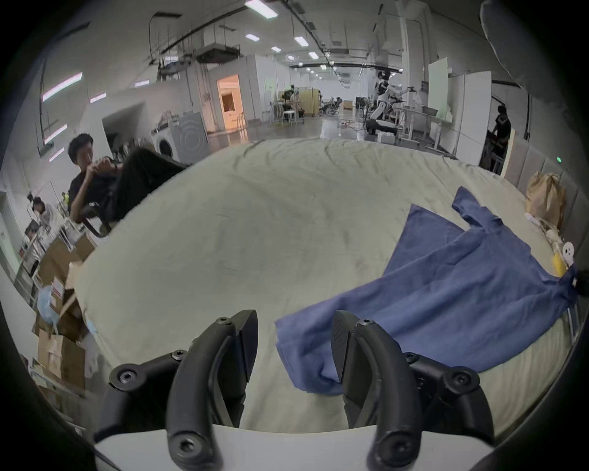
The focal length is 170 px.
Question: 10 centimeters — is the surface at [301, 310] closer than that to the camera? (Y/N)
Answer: N

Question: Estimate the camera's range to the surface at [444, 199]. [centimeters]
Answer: 35.7 centimeters

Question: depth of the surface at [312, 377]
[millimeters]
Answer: 131 millimeters

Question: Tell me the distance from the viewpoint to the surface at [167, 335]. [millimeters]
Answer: 172 millimeters

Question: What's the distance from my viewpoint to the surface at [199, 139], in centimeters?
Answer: 196.5 centimeters

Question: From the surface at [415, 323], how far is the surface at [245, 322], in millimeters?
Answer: 194 millimeters

